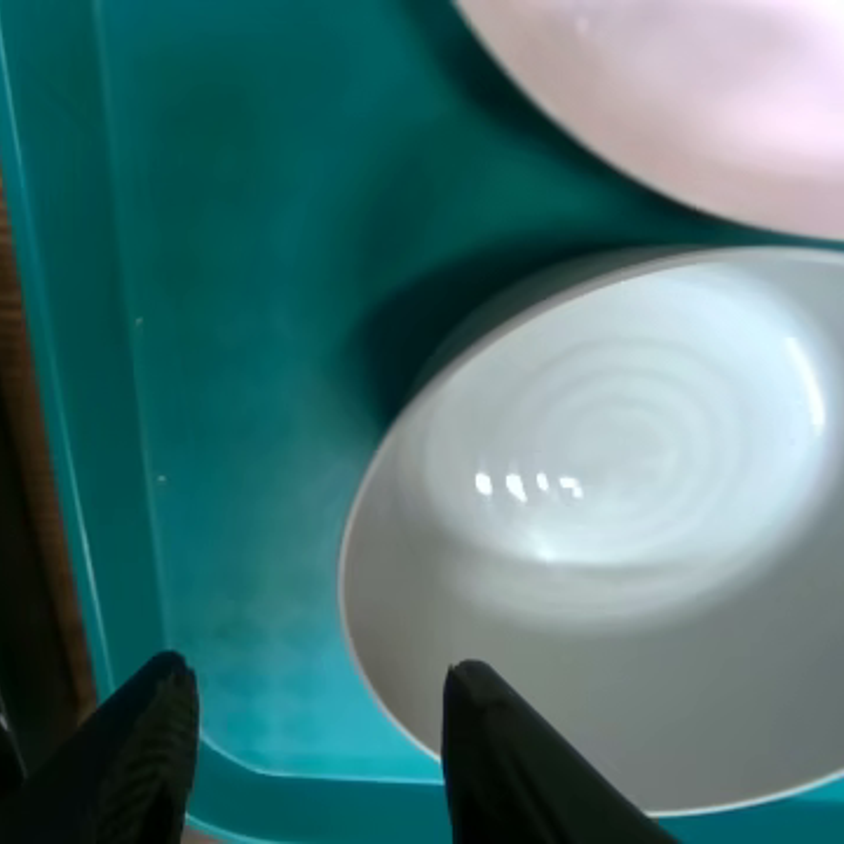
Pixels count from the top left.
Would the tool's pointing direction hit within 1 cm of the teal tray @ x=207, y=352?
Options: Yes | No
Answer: No
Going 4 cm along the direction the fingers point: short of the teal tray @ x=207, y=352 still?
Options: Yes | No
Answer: Yes
